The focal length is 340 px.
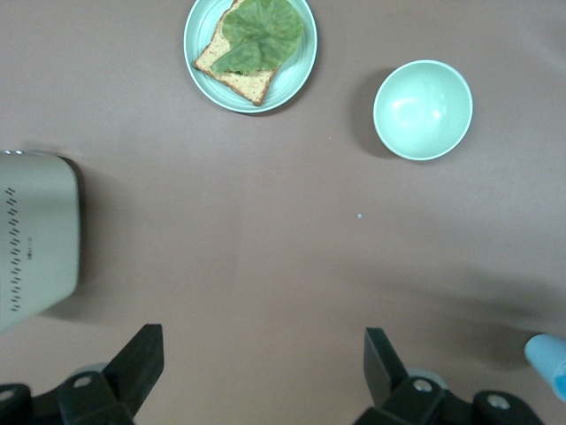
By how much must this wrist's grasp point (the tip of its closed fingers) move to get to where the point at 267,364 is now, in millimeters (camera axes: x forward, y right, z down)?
(443, -22, 201)

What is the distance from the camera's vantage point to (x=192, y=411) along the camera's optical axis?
2.072ft

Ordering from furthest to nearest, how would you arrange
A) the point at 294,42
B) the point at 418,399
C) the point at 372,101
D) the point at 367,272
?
1. the point at 367,272
2. the point at 372,101
3. the point at 294,42
4. the point at 418,399

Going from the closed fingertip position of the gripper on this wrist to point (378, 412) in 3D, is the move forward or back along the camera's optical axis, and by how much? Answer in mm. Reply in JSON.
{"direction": "back", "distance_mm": 78}

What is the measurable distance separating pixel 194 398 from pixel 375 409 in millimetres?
641

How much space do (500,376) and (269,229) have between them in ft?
1.541

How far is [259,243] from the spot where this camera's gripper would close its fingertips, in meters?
0.412

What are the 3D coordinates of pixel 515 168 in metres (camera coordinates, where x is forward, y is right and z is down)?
(0.531, 0.358, -0.074)

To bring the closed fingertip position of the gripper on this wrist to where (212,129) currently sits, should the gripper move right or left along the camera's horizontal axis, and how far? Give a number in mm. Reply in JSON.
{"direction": "left", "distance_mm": 107}

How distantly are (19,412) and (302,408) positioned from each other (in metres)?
0.607

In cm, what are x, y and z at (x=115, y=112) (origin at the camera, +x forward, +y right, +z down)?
(55.6, -27.9, -16.9)

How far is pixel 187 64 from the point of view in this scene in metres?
0.511

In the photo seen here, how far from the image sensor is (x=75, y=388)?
10.2 cm

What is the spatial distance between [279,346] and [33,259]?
15.86 inches

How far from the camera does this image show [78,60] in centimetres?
54.8

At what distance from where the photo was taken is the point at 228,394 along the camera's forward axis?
622 millimetres

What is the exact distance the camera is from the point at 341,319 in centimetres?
58.6

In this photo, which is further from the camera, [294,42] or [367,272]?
[367,272]

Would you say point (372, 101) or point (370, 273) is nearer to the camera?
point (372, 101)

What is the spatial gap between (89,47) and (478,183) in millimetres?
656

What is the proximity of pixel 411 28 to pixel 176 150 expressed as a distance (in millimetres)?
409

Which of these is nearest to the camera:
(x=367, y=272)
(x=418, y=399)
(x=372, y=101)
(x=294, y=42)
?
(x=418, y=399)

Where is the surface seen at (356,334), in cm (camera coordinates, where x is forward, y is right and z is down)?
(58.8, 12.2, 20.3)

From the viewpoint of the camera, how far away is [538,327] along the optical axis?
1.858 ft

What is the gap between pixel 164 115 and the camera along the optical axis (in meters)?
0.552

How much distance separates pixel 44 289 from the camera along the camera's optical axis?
1.674 feet

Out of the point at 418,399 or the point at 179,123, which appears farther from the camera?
the point at 179,123
